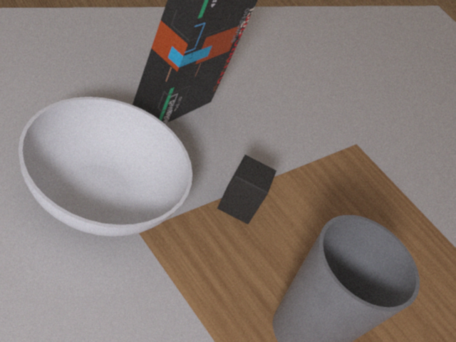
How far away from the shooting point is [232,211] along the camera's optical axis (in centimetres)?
55.1

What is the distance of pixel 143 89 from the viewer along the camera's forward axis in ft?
1.918

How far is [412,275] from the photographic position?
43.6cm

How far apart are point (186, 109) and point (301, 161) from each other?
0.137m

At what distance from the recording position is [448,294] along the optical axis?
0.592 metres

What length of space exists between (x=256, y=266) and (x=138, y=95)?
0.208 m

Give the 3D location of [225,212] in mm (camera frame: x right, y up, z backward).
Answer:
(-2, -39, -554)

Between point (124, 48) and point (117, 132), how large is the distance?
160 millimetres

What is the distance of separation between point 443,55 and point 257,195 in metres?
0.569

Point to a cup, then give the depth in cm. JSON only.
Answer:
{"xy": [360, 271], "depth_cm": 47.8}

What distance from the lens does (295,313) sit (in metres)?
0.452

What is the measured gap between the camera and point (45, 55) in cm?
61.1

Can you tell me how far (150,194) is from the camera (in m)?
0.527

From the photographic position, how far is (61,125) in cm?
51.8

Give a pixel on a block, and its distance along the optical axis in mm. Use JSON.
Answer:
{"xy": [246, 189], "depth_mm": 528}

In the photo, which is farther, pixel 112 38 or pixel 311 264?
pixel 112 38

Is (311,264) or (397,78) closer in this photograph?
(311,264)

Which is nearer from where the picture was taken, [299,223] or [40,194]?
[40,194]

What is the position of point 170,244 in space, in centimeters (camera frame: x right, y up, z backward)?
(-4.9, -6.3, -51.0)
